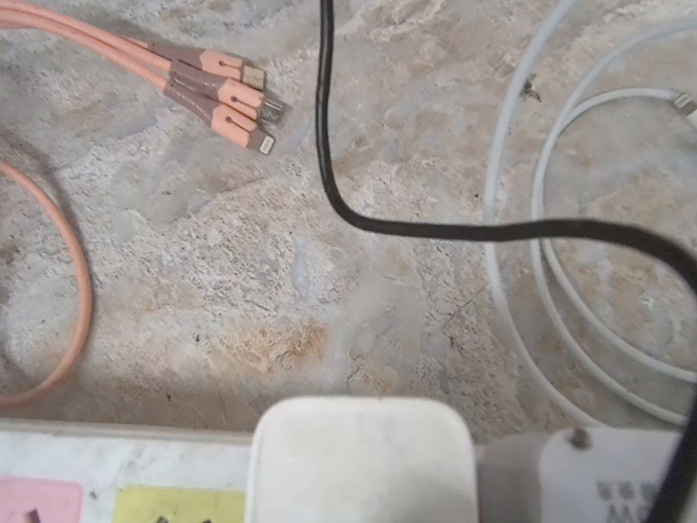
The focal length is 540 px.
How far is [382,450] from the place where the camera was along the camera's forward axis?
2.94 inches

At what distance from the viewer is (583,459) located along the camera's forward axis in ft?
0.26

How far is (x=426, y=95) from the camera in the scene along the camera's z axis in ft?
0.63

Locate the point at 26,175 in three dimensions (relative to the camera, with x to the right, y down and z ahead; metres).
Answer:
(-0.106, -0.027, 0.179)

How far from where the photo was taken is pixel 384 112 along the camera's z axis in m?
0.19

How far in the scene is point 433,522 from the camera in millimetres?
72

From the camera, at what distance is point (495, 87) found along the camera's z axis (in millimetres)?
192

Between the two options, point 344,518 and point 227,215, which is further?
point 227,215

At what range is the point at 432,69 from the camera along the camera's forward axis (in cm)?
19.5

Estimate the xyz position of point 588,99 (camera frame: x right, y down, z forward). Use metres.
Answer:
(0.085, -0.053, 0.188)

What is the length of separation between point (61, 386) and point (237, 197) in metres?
0.08

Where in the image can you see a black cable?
(326, 73)

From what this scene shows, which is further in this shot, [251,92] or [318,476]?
[251,92]

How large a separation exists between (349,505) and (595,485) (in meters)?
0.04

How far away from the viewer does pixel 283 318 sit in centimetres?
17.2

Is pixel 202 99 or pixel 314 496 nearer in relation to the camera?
pixel 314 496

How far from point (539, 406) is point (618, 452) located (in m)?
0.08

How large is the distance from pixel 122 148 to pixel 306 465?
153 millimetres

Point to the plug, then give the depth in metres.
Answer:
(358,487), 0.073 metres
